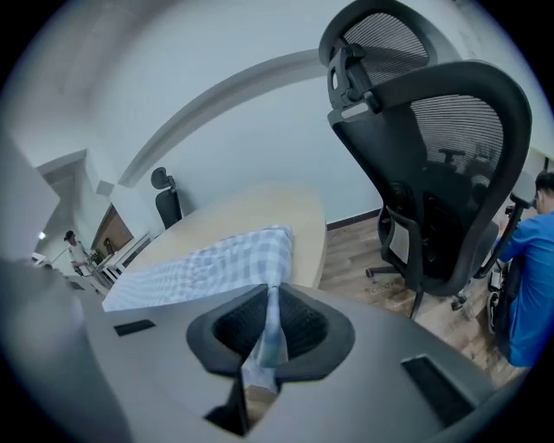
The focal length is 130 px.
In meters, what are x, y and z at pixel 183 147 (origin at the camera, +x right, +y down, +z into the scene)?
(-0.804, -0.642, 0.943)

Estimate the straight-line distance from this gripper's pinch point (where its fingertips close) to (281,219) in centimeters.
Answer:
19.7

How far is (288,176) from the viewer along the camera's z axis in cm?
104.3

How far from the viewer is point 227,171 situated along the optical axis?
104.5cm

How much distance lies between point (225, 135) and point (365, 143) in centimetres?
99.4

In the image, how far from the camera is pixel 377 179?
0.404 m

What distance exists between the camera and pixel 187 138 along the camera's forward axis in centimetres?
90.3

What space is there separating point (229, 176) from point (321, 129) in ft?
2.716

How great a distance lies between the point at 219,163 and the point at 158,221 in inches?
46.17

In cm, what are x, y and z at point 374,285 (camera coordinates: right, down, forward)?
(63.9, 42.0, 66.9)

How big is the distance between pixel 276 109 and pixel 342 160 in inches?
25.42

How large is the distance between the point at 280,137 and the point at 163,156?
3.692ft

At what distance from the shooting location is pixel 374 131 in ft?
0.705

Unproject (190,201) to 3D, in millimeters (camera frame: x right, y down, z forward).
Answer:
(-851, -189, 1199)

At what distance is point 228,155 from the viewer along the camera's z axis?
3.206 ft

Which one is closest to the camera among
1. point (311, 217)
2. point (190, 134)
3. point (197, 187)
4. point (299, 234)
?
point (299, 234)

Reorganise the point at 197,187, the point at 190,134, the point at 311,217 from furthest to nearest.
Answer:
the point at 197,187
the point at 190,134
the point at 311,217

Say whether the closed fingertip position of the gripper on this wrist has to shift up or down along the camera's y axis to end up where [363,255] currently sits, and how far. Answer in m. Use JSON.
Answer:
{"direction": "down", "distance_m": 0.226}

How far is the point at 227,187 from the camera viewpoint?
1113 mm

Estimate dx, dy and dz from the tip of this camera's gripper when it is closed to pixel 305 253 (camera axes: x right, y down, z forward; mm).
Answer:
(52, -3, 78)

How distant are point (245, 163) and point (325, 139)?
25.86 inches

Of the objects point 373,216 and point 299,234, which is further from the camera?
point 373,216

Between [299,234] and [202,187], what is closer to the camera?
[299,234]

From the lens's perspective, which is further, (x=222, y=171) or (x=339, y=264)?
(x=222, y=171)

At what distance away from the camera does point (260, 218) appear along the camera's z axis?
13.45 inches

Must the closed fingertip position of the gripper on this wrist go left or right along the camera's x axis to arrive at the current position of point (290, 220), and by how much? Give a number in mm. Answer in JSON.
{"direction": "right", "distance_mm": 41}

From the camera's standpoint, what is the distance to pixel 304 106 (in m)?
0.770
